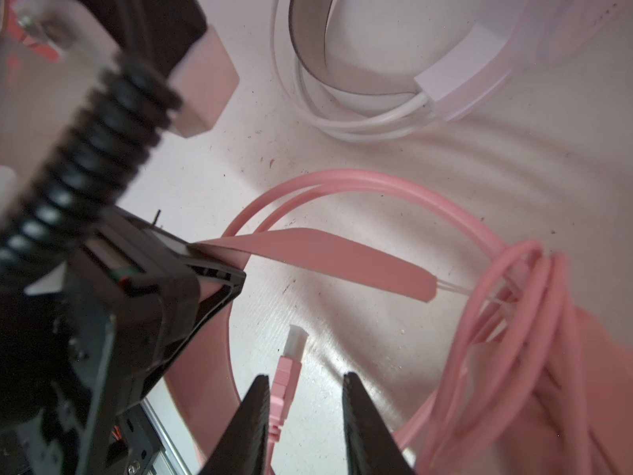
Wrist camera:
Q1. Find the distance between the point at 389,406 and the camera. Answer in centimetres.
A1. Depth: 19.4 centimetres.

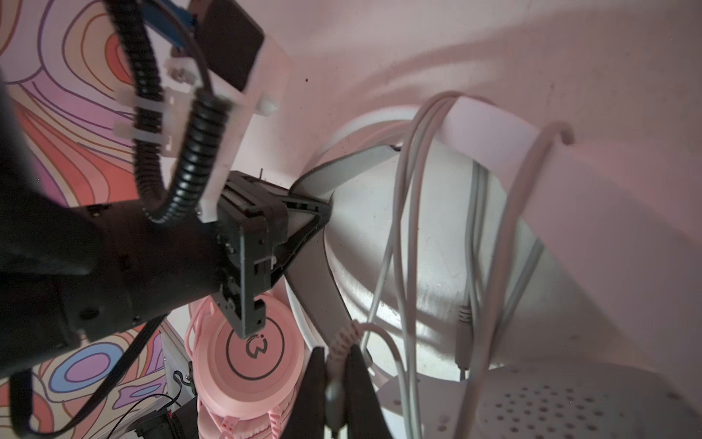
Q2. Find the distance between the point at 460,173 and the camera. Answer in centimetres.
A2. Depth: 14.8 centimetres.

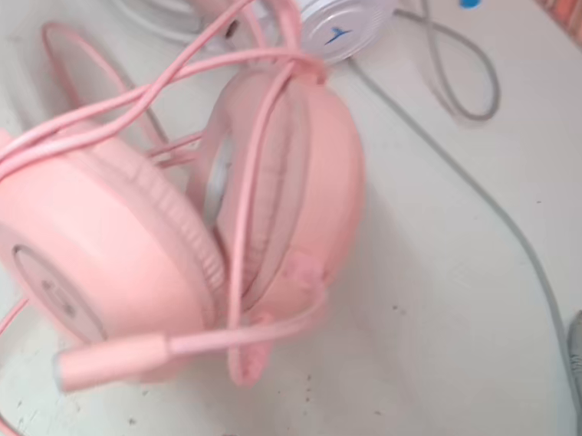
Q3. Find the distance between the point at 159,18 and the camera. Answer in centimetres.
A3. Depth: 37.5 centimetres.

